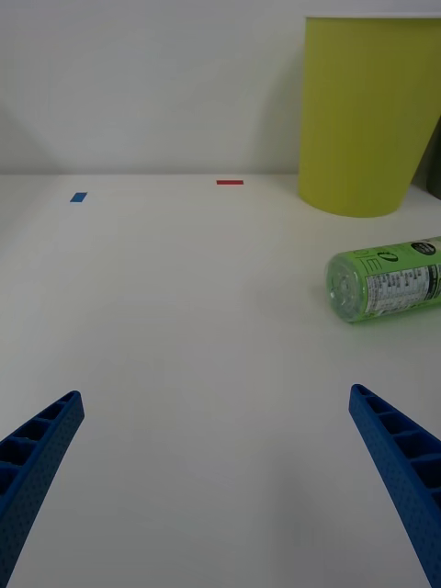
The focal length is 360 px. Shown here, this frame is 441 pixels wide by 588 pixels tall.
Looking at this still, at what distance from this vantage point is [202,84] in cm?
56.6

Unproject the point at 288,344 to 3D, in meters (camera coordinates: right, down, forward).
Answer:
(0.060, 0.041, 0.310)

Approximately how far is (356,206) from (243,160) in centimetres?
23.2

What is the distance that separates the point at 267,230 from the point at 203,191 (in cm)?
15.7

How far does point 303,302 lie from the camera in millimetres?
358

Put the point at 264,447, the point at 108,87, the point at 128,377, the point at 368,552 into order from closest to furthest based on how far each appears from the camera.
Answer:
the point at 368,552, the point at 264,447, the point at 128,377, the point at 108,87

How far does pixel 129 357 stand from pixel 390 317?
24.4cm

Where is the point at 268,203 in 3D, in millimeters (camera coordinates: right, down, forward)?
(75, -140, 546)

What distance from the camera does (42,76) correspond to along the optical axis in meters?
0.56

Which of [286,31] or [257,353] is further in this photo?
[286,31]

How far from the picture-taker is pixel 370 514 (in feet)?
0.66

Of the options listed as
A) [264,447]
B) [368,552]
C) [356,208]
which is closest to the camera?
[368,552]

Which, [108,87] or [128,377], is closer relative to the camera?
[128,377]

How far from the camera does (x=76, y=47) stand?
53.4 centimetres

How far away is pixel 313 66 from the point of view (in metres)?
0.43

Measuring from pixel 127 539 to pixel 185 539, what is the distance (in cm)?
3.1

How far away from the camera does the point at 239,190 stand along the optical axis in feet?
1.92

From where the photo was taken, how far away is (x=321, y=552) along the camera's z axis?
187 millimetres

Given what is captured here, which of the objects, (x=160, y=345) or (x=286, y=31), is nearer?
(x=160, y=345)

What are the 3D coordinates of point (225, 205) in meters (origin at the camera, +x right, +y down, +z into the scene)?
(0.010, -0.135, 0.540)

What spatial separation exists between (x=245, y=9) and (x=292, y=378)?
526 millimetres

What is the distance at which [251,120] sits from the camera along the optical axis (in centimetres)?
59.9

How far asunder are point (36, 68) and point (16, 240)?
29.6 cm
